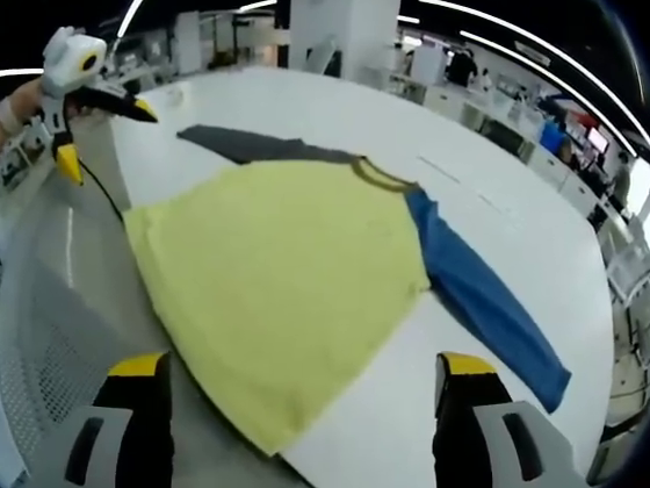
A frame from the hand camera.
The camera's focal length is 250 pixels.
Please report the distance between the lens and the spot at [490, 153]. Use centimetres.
~70.4cm
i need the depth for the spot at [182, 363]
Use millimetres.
~186mm
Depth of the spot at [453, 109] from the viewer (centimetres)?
~186.1cm
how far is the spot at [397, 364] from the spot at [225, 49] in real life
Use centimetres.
~682.5cm
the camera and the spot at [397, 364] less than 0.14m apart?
no
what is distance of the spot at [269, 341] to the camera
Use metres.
~0.216m
